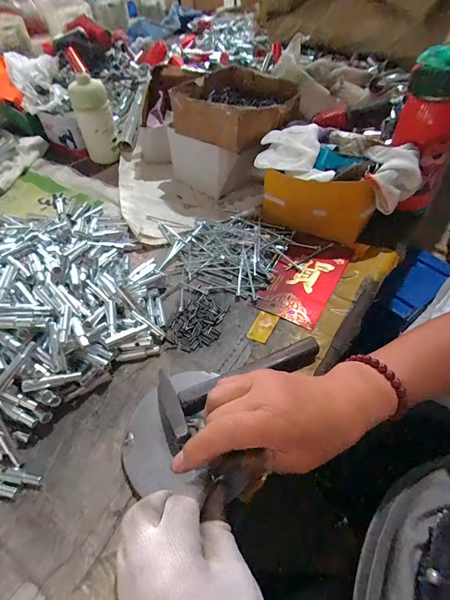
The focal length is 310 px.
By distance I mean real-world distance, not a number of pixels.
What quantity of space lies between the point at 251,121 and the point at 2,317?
40.4 cm

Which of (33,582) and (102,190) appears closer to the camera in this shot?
(33,582)

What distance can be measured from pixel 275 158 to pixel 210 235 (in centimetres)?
14.5

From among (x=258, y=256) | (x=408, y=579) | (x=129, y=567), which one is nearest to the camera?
(x=129, y=567)

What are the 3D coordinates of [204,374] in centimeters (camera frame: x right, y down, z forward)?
(-2.1, 7.9, 33.4)

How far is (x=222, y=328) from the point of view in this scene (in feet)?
1.260

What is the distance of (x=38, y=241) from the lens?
42.1 centimetres

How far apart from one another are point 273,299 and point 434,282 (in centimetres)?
59.6

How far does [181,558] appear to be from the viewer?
0.618ft

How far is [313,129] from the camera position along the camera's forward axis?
46.6cm

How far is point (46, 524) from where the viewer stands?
263 mm

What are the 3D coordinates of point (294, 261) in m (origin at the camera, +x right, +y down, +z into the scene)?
(0.100, -0.055, 0.451)

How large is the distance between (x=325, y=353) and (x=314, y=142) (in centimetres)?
30.0

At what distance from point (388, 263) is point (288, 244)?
14.2cm

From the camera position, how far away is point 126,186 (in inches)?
23.54

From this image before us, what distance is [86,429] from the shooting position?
0.310m

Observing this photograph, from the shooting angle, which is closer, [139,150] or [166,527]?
[166,527]

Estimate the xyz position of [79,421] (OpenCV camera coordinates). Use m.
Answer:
(-0.147, 0.123, 0.317)

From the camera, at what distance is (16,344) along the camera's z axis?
300mm

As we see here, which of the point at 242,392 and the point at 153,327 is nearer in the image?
the point at 242,392

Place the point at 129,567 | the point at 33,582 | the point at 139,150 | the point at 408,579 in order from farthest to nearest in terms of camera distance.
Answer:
the point at 139,150, the point at 408,579, the point at 33,582, the point at 129,567

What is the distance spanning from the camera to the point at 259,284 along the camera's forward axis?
0.430 metres

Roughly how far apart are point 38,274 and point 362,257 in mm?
429
